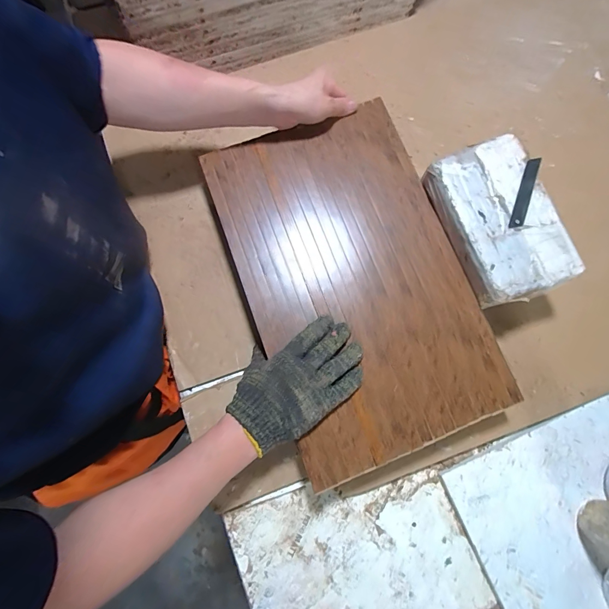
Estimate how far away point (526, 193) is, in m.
0.420
